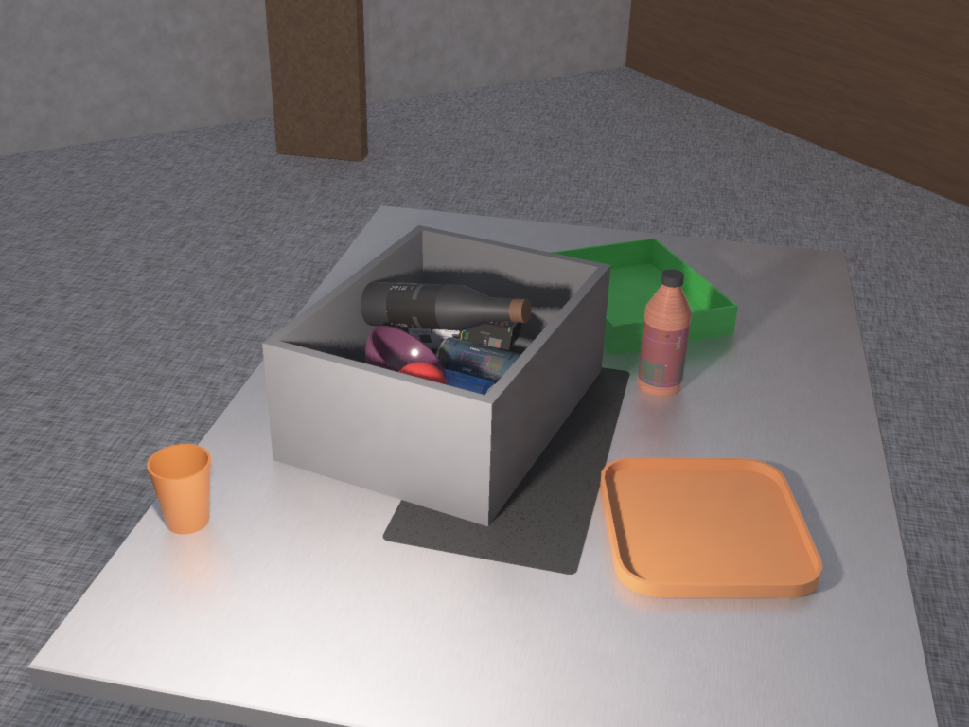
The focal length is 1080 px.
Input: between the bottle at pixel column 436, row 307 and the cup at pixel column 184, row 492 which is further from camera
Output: Probably the bottle.
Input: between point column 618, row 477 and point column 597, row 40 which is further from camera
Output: Probably point column 597, row 40.
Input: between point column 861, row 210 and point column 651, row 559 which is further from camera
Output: Probably point column 861, row 210.
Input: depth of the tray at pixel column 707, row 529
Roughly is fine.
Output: 4 feet, roughly.
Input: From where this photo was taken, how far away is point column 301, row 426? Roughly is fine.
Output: I'd say 4 feet.
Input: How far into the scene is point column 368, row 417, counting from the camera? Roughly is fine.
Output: 4 feet from the camera.
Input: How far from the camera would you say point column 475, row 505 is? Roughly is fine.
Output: It's 4 feet away.
